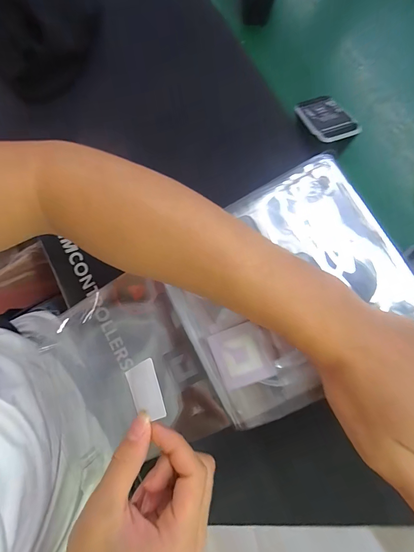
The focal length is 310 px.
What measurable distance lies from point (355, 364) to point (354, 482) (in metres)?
0.115

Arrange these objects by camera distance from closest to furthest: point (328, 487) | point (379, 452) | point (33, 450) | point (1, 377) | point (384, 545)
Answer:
point (379, 452) → point (384, 545) → point (328, 487) → point (33, 450) → point (1, 377)

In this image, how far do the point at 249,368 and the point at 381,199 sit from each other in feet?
0.878

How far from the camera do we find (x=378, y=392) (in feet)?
0.505

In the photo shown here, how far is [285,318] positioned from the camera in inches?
7.10

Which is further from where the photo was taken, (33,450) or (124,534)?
(33,450)

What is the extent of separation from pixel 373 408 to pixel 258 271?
0.092 meters

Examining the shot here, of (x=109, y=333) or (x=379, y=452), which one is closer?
(x=379, y=452)

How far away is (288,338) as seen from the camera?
18.6 centimetres

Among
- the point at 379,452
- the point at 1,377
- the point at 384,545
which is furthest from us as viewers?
the point at 1,377

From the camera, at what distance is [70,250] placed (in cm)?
32.3

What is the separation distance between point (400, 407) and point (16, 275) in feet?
2.033

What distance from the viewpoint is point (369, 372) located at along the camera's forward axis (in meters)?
0.158

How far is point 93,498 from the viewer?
195mm

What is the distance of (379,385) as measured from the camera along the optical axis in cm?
15.4

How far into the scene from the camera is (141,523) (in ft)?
0.622

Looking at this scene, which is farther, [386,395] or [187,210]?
[187,210]

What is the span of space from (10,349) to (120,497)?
0.779 ft

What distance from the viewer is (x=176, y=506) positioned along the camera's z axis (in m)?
0.190

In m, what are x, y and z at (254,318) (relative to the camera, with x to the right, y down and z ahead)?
(0.030, 0.027, 0.193)

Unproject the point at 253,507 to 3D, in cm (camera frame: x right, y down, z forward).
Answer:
(3.5, 17.4, 23.1)

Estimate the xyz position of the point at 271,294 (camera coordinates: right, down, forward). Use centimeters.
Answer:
(3.8, 1.1, 18.1)
